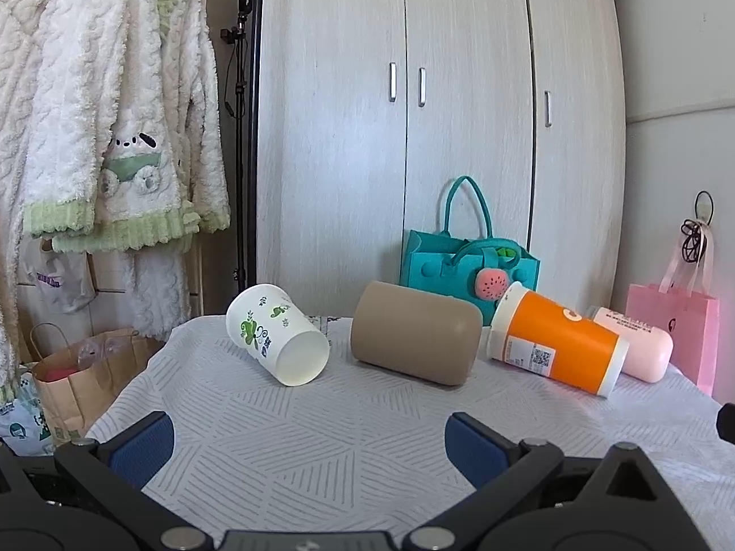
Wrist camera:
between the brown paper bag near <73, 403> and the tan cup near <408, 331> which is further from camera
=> brown paper bag
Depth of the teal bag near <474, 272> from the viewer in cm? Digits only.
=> 81.0
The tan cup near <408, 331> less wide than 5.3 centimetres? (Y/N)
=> N.
